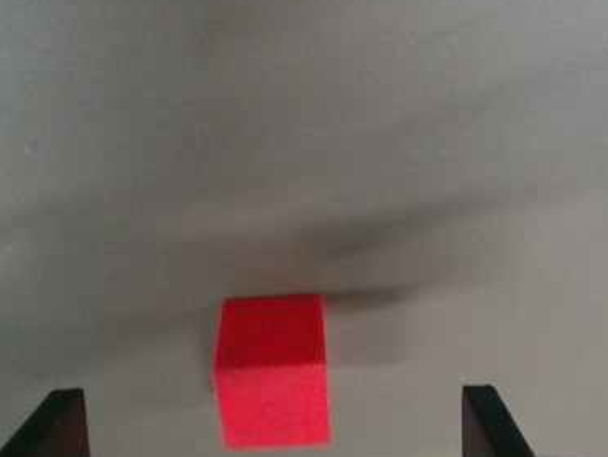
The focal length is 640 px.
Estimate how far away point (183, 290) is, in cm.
22.0
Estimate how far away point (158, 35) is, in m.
0.18
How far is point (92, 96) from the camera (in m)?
0.19
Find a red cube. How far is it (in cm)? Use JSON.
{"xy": [271, 369], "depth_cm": 19.4}
